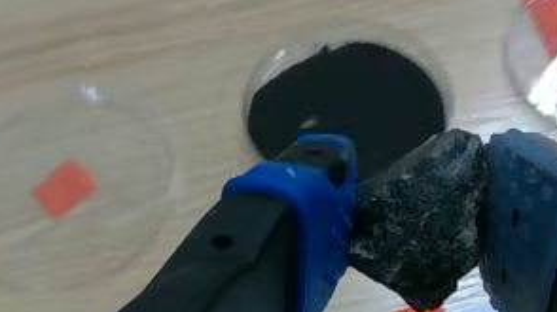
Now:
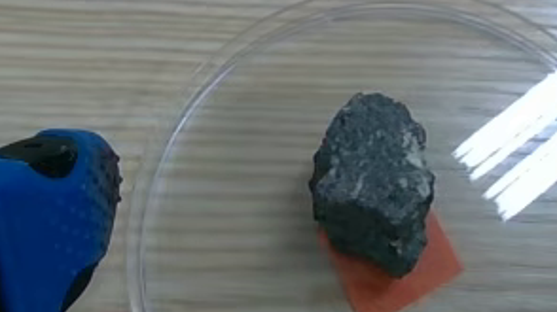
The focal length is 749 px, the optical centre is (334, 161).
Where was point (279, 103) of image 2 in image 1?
[3, 141]
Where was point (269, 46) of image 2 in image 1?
out of view
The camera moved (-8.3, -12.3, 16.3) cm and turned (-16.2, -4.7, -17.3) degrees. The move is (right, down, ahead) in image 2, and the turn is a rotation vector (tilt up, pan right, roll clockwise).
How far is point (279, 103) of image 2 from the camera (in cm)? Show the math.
Same point in image 1: (3, 141)
Lens distortion: small
Without the rotation = (3, 141) rotated by (16.2, 4.7, 17.3) degrees = (108, -166)
Disparity in y = -166 - 103 = -269 px
Pixels from centre = -166 - 161 = -327 px
Depth = (focal length * move down - pixels from centre * move ahead) / disparity = (749 * (-12.3) - (-327) * 16.3) / (-269) = (-9212.7 - (-5330.1)) / (-269) = -3882.6 / (-269) = 14.4 cm
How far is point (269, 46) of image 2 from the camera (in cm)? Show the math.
Same point in image 1: out of view, so can't triangulate
Depth by eye ≈ 14.6 cm
